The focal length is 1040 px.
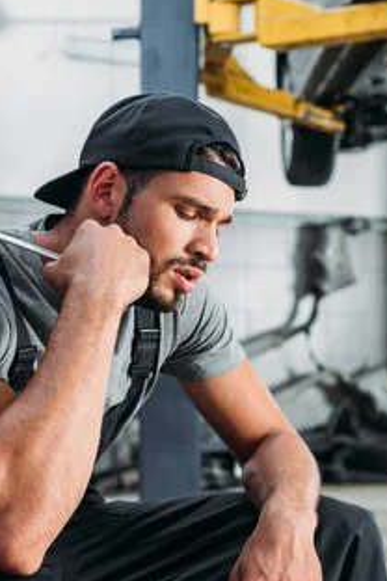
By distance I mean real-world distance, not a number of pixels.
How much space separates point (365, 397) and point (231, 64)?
3403 millimetres

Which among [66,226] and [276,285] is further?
[276,285]

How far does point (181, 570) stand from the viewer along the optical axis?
1428 millimetres

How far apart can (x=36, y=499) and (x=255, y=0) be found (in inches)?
91.2

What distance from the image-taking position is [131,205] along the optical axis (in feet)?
4.53

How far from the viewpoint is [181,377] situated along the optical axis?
1661 mm

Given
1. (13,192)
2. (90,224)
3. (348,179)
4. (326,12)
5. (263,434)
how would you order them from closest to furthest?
(90,224) → (263,434) → (326,12) → (13,192) → (348,179)

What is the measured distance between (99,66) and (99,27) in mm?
242

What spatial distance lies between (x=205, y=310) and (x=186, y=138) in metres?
0.34

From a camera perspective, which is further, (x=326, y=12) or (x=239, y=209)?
(x=239, y=209)

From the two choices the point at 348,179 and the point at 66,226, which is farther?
the point at 348,179

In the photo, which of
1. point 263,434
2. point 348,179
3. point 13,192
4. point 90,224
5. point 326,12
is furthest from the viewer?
point 348,179

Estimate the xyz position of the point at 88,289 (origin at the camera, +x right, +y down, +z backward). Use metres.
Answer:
(-0.13, 0.00, -1.25)

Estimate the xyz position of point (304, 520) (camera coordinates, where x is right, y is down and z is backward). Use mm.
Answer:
(147, 304, -1375)

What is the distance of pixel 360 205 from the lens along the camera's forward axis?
7.19 m

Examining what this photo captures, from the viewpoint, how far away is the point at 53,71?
6100 millimetres

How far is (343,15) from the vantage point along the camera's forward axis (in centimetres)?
311

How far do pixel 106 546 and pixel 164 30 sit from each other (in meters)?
1.94

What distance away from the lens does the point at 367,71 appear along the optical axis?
154 inches

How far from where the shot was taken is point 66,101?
20.1 ft

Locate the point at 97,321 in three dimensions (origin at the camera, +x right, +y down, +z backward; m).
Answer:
(-0.11, 0.04, -1.22)

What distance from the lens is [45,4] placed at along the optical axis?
6.12 meters

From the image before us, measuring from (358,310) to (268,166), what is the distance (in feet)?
4.00
